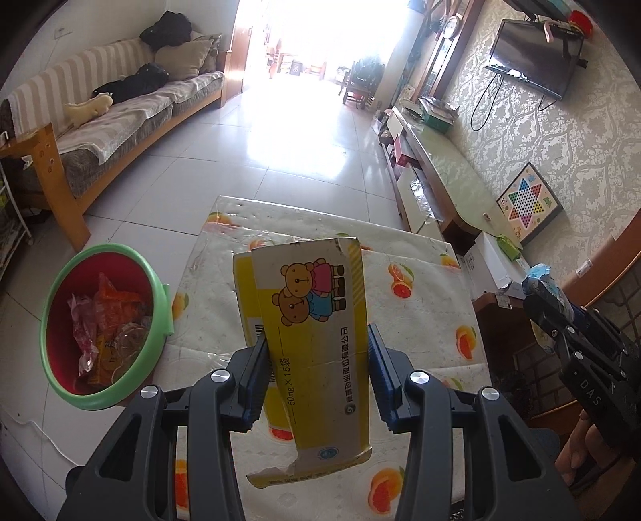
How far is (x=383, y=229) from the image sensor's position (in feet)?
1.662

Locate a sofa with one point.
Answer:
[120, 120]

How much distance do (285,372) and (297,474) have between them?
6.9 cm

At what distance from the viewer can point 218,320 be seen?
0.306 meters

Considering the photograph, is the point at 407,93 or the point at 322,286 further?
the point at 407,93

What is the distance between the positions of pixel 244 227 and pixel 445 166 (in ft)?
3.499

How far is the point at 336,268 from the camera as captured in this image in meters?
0.093

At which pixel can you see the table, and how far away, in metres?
[421, 321], 0.387 metres

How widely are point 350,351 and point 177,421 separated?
7.3cm

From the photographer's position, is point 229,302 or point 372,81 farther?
point 372,81

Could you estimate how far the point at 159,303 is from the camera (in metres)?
0.261

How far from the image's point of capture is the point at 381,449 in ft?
0.814

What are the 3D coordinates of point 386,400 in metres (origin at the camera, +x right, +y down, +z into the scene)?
(0.022, 0.044, 0.073)

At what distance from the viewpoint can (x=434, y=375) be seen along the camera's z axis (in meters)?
0.330

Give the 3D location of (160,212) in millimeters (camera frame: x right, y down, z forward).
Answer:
(-737, -264, 935)

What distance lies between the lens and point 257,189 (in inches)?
46.53

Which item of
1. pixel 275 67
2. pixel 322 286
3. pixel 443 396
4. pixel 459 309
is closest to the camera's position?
pixel 443 396

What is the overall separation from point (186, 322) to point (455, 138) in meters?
1.902

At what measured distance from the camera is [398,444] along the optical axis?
255 mm
